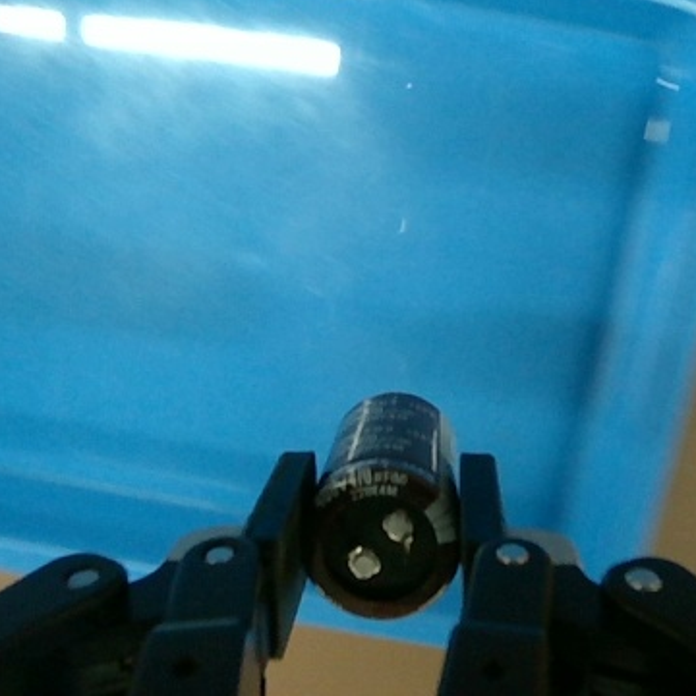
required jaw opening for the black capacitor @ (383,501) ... 2.6 centimeters.
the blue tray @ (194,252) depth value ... 29.0 centimeters.
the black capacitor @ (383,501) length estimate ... 4.6 centimeters.
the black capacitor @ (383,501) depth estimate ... 13.4 centimeters.
